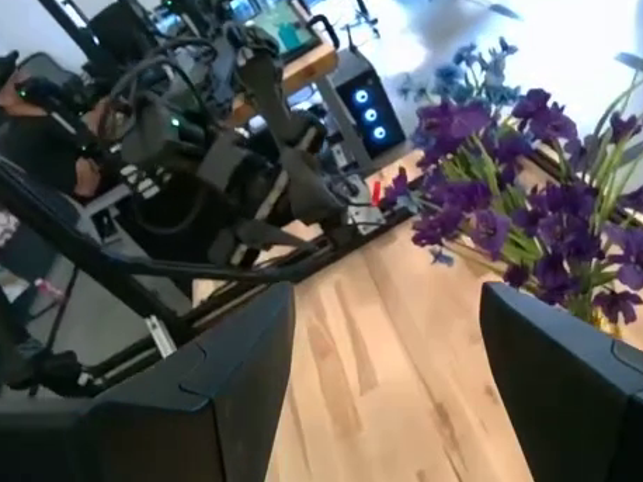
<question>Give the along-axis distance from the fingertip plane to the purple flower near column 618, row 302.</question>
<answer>0.168 meters.</answer>
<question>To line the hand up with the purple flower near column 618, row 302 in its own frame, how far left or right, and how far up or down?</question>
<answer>Right: 0.164 meters, then down: 0.097 meters.</answer>
